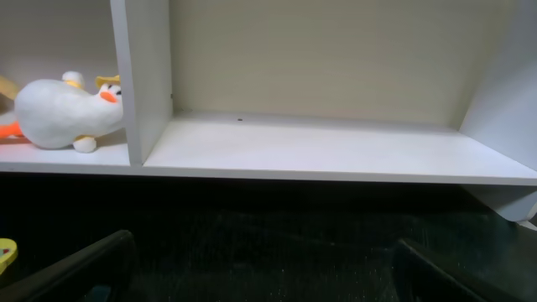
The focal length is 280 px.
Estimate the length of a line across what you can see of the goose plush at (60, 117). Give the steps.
Real span ≈ 8.7 cm
Opposite edges: (58, 147), (65, 73)
Span in the image = √((65 − 58)² + (147 − 73)²) = 74 px
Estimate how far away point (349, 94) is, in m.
0.496
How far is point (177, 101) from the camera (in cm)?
47.3
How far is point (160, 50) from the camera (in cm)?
37.4
